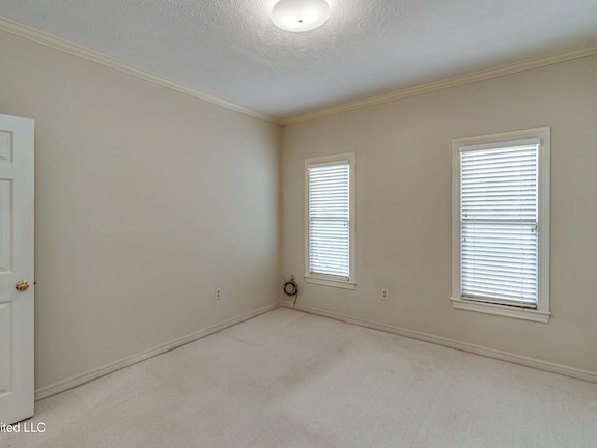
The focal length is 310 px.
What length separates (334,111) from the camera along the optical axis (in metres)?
4.15

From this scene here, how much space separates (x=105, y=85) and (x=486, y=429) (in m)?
3.95

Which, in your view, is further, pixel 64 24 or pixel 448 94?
pixel 448 94

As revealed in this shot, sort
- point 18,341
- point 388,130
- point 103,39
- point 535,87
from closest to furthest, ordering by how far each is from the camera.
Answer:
1. point 18,341
2. point 103,39
3. point 535,87
4. point 388,130

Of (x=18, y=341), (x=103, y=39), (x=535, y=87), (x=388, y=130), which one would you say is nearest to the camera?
(x=18, y=341)

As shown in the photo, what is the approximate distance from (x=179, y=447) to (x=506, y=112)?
3.80 metres

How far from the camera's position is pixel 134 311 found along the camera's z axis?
2924mm

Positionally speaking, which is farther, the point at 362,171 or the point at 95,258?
the point at 362,171

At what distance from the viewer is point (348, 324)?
13.2 feet

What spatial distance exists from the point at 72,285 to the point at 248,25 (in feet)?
8.12

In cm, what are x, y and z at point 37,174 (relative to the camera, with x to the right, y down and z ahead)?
(-200, -38, 231)

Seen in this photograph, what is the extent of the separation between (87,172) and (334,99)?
9.10 ft

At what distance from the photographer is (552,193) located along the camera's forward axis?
9.37 ft

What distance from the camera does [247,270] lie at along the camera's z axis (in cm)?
418

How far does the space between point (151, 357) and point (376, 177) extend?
3.15 meters

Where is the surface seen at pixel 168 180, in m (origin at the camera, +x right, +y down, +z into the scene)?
(-1.36, -0.45, 3.20)

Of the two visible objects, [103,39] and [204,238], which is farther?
[204,238]

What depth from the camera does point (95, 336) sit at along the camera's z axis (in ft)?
8.65

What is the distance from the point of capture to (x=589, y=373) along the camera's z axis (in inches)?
108

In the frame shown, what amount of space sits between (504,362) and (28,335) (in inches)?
156

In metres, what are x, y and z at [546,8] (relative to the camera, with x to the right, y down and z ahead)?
(1.69, -1.46, 2.20)

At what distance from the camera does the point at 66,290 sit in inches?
97.1

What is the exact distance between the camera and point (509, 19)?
90.9 inches
